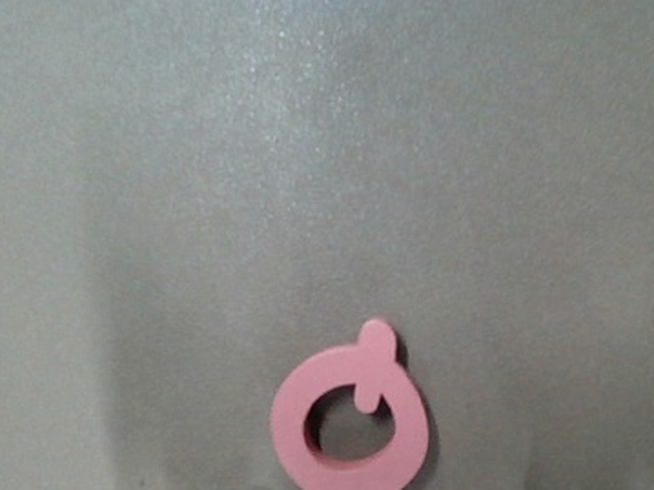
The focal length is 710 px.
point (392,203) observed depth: 14.8 cm
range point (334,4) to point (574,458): 10.7 cm
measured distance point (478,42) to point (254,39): 4.7 cm
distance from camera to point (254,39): 15.5 cm
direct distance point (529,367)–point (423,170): 4.7 cm
